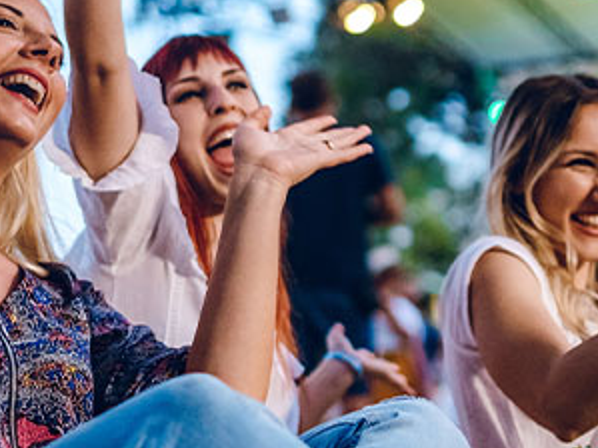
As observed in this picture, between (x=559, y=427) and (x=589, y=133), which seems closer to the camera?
(x=559, y=427)

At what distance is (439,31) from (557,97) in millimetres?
14989

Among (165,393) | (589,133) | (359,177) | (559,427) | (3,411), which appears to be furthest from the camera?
(359,177)

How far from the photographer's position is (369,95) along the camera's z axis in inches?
1217

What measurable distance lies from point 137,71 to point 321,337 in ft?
7.08

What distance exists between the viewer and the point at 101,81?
9.26 feet

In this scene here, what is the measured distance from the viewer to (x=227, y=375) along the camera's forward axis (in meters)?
2.16

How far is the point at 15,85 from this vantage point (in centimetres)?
236

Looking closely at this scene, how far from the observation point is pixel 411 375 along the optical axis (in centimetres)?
790

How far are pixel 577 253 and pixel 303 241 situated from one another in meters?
2.60

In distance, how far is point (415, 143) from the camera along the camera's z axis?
32.1 meters

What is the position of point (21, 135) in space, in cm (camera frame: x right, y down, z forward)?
(-40, -13, 233)

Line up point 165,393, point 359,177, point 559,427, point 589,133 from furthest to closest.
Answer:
1. point 359,177
2. point 589,133
3. point 559,427
4. point 165,393

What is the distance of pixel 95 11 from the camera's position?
2.66m

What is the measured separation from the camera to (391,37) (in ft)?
97.9

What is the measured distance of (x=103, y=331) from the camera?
2.45 m

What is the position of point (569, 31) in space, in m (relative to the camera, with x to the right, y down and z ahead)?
(3.10, -2.22, 17.83)

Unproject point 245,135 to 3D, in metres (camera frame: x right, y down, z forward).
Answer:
(-0.07, -0.12, 2.22)

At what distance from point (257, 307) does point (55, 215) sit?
1036 mm

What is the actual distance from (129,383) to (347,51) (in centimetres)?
2904

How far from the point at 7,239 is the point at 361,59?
28.7m

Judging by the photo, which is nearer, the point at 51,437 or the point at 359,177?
the point at 51,437

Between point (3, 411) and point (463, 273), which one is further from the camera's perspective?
point (463, 273)
